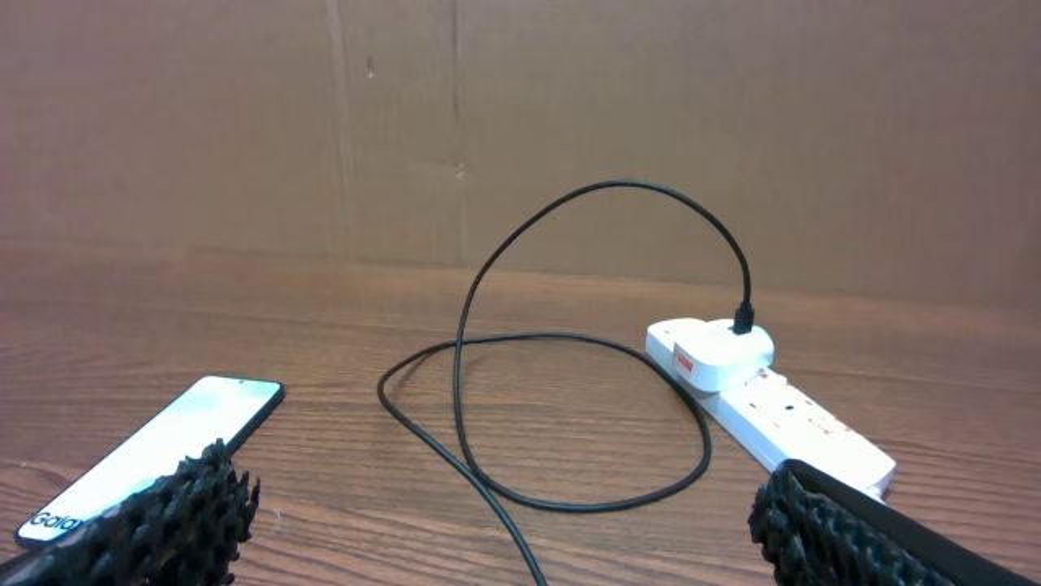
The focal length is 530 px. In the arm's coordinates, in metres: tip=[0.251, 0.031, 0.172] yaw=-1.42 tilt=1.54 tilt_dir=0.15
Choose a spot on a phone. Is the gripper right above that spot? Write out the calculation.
Phone: pixel (225, 406)
Spot straight below the gripper: below the picture
Gap right in the picture: about -0.218 m
Gap up in the picture: about 0.243 m
Picture right, in the arm's axes = (cos(yaw), sin(yaw)) = (cos(-1.42), sin(-1.42)) = (0.150, -0.989)
Picture up, in the arm's axes = (-sin(yaw), cos(yaw)) = (0.989, 0.150)
Move = gap right * picture right + gap up * picture up = -0.218 * (0.150, -0.989) + 0.243 * (0.989, 0.150) = (0.208, 0.252) m
Target = tip + move = (0.251, 0.031) + (0.208, 0.252) = (0.459, 0.283) m
Length of the move = sqrt(0.208^2 + 0.252^2) = 0.327 m
Lined up (within 0.02 m)? 0.327 >= 0.02, so no
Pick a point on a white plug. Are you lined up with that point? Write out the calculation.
White plug: pixel (718, 360)
Spot straight below the gripper: below the picture
Gap right in the picture: about 0.142 m
Gap up in the picture: about 0.244 m
Picture right, in the arm's axes = (cos(yaw), sin(yaw)) = (cos(-1.42), sin(-1.42)) = (0.150, -0.989)
Picture up, in the arm's axes = (-sin(yaw), cos(yaw)) = (0.989, 0.150)
Move = gap right * picture right + gap up * picture up = 0.142 * (0.150, -0.989) + 0.244 * (0.989, 0.150) = (0.263, -0.104) m
Target = tip + move = (0.251, 0.031) + (0.263, -0.104) = (0.514, -0.073) m
Length of the move = sqrt(0.263^2 + (-0.104)^2) = 0.283 m
Lined up (within 0.02 m)? 0.283 >= 0.02, so no
